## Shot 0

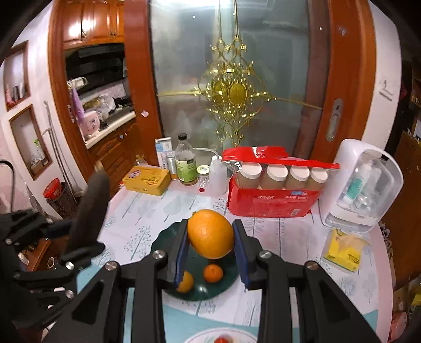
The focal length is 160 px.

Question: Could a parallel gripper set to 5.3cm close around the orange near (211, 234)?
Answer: Yes

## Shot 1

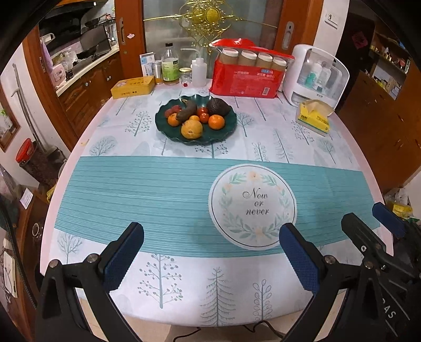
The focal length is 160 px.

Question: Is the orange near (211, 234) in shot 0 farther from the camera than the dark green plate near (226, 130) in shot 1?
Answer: No

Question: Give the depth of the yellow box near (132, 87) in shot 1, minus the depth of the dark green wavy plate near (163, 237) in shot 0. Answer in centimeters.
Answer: 10.2cm

